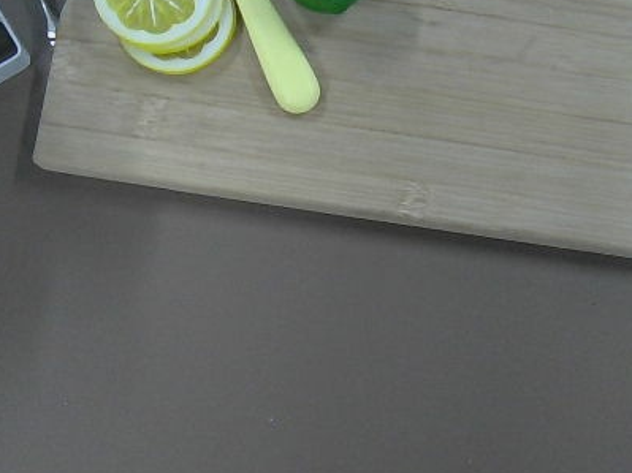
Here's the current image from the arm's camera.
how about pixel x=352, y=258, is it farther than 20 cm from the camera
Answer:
yes
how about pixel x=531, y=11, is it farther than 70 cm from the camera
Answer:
no
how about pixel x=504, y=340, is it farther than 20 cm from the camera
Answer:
yes
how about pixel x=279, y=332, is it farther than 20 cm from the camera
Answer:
yes
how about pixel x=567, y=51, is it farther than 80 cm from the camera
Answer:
no
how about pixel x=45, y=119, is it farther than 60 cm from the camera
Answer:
no
